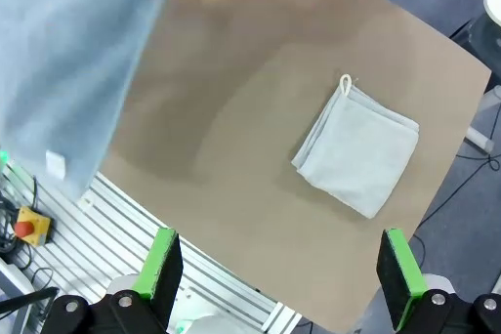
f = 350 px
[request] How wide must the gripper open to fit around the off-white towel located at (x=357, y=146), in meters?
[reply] About 0.174 meters, judging by the image.
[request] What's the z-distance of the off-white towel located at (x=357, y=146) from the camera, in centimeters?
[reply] The off-white towel located at (x=357, y=146) sits about 58.7 centimeters away.
